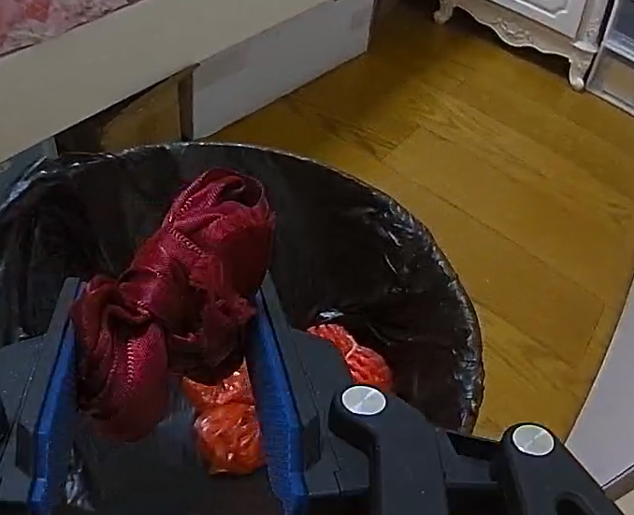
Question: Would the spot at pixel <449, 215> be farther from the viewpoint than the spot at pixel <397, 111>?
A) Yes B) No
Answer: B

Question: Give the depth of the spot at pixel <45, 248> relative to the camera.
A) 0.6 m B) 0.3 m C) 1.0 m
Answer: B

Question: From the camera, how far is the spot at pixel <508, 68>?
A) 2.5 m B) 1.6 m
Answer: B

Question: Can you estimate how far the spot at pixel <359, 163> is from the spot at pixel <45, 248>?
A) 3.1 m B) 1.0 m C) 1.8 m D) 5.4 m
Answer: B

